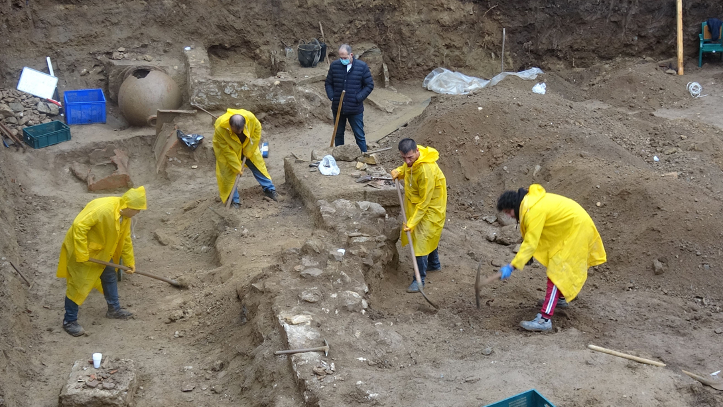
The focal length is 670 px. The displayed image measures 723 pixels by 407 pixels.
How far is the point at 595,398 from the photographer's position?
4500mm

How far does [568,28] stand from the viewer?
48.7ft

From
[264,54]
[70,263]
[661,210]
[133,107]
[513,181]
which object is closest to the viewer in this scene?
[70,263]

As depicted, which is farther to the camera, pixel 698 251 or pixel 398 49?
pixel 398 49

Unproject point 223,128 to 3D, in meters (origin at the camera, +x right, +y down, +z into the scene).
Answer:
(-1.68, -0.91, 8.17)

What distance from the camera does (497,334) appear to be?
19.1 feet

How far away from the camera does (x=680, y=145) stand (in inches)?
393

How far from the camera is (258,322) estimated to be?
576 cm

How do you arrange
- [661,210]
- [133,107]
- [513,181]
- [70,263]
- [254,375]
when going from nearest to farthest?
1. [254,375]
2. [70,263]
3. [661,210]
4. [513,181]
5. [133,107]

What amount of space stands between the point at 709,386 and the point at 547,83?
32.1 feet

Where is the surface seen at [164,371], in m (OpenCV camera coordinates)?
(-1.71, 1.46, 5.83)

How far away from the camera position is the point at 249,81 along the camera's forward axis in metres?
11.2

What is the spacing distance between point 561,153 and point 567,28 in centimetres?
675

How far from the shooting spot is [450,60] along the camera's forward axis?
1513cm

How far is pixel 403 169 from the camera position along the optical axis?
6986mm

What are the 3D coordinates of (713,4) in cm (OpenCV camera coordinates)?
(760, -430, 1432)

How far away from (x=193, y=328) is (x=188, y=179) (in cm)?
407

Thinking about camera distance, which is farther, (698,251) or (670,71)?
(670,71)

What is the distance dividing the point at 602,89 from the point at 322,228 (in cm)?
798

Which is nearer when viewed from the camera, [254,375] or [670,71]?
[254,375]

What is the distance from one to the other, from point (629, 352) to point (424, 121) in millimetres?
5974

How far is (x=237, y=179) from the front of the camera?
27.5 feet

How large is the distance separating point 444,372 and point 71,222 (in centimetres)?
597
